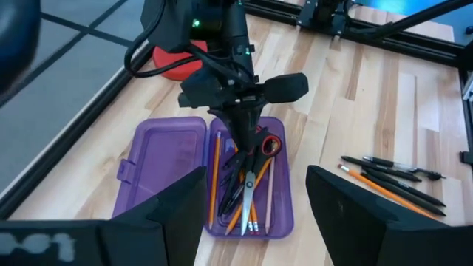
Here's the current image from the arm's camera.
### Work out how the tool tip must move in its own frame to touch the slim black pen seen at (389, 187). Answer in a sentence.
Measured from the fingertips in gripper coordinates, the slim black pen seen at (389, 187) lies 25.9 cm right, 17.6 cm down and 27.0 cm forward.

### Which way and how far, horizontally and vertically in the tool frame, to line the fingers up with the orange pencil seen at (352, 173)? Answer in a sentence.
The alignment correction needed for the orange pencil seen at (352, 173) in the end effector's frame is 19.8 cm right and 15.9 cm down.

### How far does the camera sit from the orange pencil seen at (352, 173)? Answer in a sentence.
The orange pencil seen at (352, 173) is at a depth of 43.7 cm.

